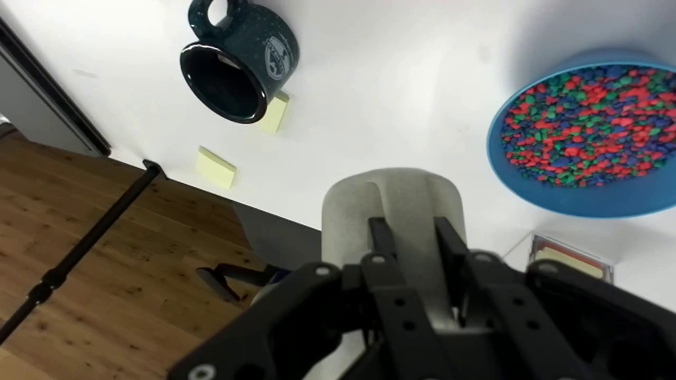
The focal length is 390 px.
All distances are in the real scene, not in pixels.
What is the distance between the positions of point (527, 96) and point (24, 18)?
0.789 m

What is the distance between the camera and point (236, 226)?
2.721 metres

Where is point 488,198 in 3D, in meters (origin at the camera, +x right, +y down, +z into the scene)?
(0.199, 0.012, 0.513)

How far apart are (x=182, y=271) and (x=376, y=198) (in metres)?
2.564

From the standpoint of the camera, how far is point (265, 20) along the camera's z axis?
0.418m

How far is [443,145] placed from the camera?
0.476 metres

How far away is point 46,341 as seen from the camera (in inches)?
87.55

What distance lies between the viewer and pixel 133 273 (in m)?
2.466

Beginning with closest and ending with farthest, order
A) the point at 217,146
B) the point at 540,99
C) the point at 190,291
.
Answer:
the point at 540,99, the point at 217,146, the point at 190,291

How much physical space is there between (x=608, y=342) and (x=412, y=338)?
5.9cm

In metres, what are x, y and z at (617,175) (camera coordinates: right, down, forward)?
(0.263, -0.013, 0.364)

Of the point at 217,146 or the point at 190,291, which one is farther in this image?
the point at 190,291

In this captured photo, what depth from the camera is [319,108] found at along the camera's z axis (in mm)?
518

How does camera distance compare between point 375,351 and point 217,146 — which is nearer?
point 375,351

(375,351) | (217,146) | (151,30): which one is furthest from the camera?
(217,146)

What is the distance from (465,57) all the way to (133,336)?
244.6 centimetres

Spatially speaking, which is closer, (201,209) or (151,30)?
(151,30)

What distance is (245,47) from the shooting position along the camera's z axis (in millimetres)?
391

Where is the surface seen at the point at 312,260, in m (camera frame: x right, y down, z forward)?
(-0.103, 0.282, 1.556)

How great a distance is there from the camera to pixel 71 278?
245.8cm

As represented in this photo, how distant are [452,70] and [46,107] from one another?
2.763 ft

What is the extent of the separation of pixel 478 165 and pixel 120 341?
2399 millimetres

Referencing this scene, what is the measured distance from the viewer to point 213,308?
91.03 inches
